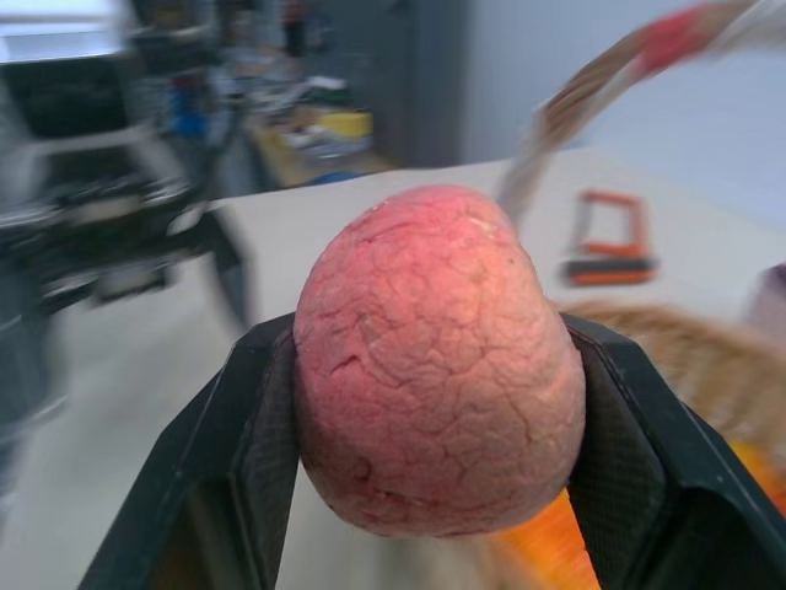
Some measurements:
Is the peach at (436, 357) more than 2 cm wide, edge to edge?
yes

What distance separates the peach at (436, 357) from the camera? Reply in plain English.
Looks like 6.5 cm.

